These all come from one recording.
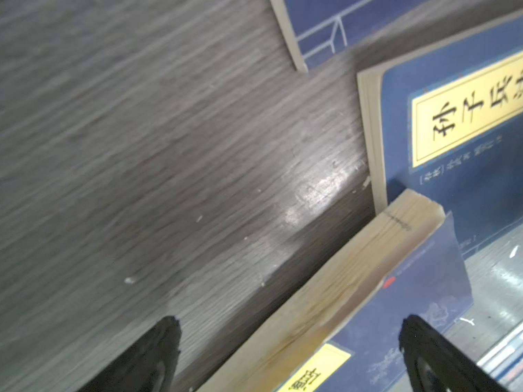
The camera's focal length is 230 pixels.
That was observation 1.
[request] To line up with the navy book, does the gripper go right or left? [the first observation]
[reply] Right.
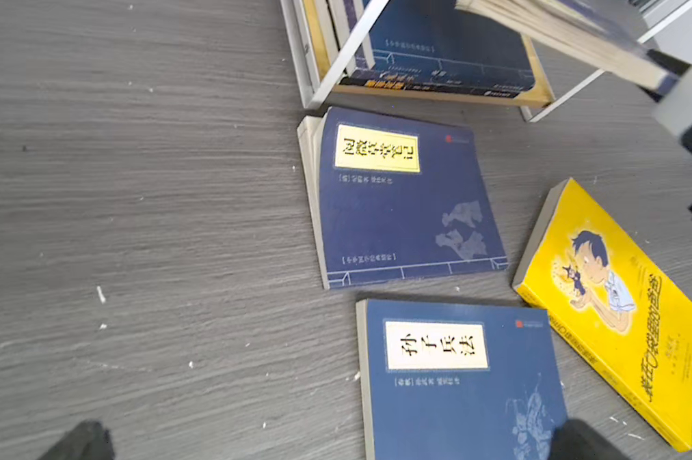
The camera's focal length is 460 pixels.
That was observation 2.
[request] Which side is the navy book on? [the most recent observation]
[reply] Right.
